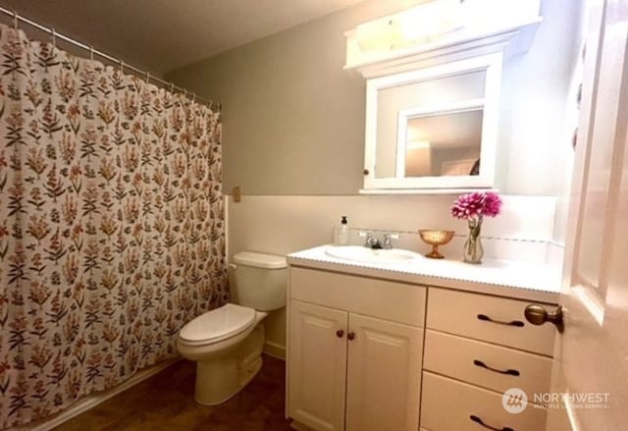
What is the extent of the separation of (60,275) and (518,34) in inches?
89.8

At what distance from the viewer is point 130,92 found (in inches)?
61.1

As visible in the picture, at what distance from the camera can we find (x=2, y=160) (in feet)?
3.70

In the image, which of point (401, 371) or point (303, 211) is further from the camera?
point (303, 211)

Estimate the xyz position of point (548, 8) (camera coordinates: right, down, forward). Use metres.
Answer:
(0.97, -0.86, 1.14)

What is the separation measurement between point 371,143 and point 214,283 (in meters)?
1.54

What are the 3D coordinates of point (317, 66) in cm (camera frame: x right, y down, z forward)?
(2, -92, 171)

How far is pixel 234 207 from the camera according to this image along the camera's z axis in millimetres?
2141

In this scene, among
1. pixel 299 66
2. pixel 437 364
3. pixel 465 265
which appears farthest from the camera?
pixel 299 66

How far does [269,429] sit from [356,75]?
192 centimetres

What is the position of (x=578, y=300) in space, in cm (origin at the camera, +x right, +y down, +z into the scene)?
(49, 16, 51)

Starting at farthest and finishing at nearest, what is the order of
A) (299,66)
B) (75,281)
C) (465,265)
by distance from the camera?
(299,66)
(75,281)
(465,265)

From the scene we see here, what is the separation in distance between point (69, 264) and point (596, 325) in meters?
1.86

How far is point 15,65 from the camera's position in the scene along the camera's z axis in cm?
114

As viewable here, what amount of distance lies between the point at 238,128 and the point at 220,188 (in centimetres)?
48

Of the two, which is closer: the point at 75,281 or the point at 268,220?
the point at 75,281

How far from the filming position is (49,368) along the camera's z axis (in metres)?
1.29

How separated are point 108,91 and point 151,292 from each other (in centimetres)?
116

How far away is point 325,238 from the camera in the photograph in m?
1.72

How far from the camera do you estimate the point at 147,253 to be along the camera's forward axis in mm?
1685

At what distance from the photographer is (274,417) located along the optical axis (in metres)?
1.44

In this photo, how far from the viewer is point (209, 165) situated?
207 centimetres

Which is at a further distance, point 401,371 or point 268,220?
point 268,220
